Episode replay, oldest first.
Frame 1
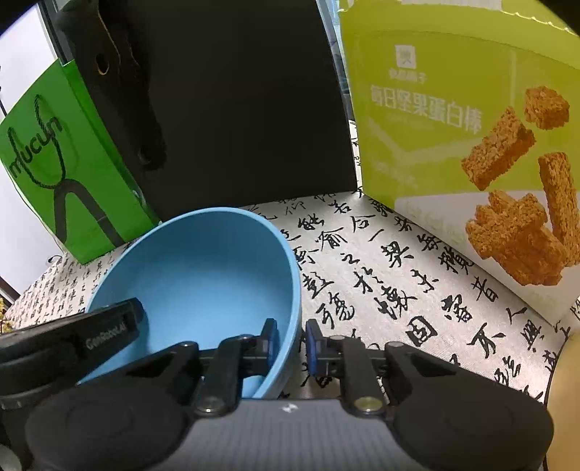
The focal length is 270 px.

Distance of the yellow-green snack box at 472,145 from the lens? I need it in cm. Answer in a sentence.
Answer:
From the viewpoint of this photo, the yellow-green snack box at 472,145 is 12.5 centimeters away.
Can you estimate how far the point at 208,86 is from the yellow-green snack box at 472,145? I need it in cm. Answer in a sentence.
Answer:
The yellow-green snack box at 472,145 and the point at 208,86 are 22.0 centimeters apart.
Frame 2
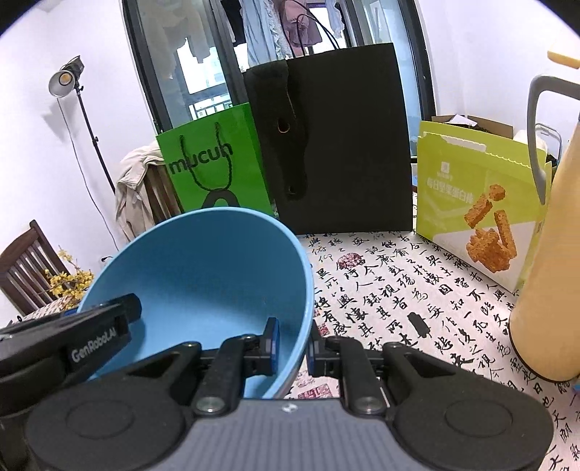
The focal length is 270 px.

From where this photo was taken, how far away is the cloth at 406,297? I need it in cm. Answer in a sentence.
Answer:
Relative to the camera, the cloth at 406,297 sits at a depth of 35.3 centimeters.
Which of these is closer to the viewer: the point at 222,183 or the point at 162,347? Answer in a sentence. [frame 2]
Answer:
Between the point at 222,183 and the point at 162,347, the one closer to the camera is the point at 162,347.
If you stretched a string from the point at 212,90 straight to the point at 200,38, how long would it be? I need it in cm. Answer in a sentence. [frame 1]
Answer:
The distance separating the point at 212,90 and the point at 200,38 is roughly 5.5 centimeters.
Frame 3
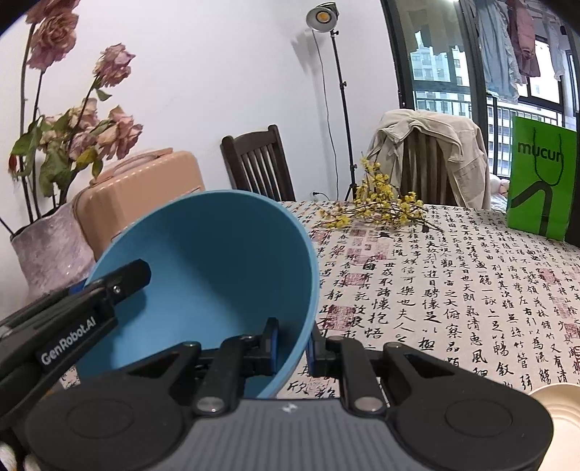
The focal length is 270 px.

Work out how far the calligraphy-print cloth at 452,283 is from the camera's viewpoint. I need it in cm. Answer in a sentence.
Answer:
The picture puts the calligraphy-print cloth at 452,283 at a depth of 39.6 centimeters.
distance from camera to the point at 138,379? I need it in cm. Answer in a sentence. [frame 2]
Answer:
The point at 138,379 sits 6.0 centimeters from the camera.
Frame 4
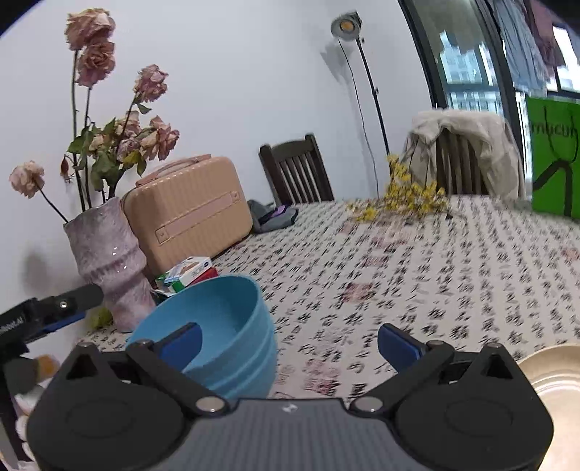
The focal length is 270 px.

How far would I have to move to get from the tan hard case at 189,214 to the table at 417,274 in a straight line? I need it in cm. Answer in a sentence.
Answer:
As the crow flies, the tan hard case at 189,214 to the table at 417,274 is 50.7 centimeters.
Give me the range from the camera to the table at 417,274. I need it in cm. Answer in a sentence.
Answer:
The distance from the camera to the table at 417,274 is 39.7 centimeters.
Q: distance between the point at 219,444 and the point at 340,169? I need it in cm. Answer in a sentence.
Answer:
From the point at 219,444 to the point at 340,169 it is 174.6 centimeters.
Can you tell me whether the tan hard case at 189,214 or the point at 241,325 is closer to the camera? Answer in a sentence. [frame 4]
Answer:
Comparing the tan hard case at 189,214 and the point at 241,325, the smaller distance from the camera belongs to the point at 241,325.
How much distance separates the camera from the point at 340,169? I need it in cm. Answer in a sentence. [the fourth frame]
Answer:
Looking through the camera, the point at 340,169 is about 163.7 centimeters away.
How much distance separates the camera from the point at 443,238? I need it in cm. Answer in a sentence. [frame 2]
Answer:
The point at 443,238 lies at roughly 40.0 centimeters from the camera.
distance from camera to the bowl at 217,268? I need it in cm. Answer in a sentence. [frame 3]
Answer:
The bowl at 217,268 appears at a camera distance of 18.0 centimeters.
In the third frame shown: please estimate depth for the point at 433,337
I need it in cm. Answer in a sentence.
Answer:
Along the camera's viewing axis, the point at 433,337 is 31.4 centimeters out.
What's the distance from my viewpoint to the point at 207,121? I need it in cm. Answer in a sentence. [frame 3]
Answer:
The distance from the camera to the point at 207,121 is 85.9 centimeters.
